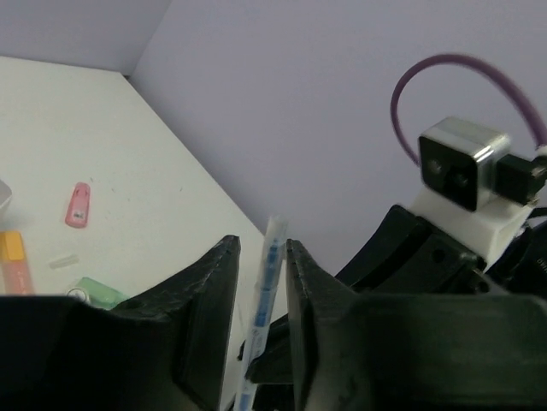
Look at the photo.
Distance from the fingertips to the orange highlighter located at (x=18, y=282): 357 mm.
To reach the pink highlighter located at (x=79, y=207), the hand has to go left.
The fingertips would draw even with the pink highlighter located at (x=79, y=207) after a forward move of 223 mm.
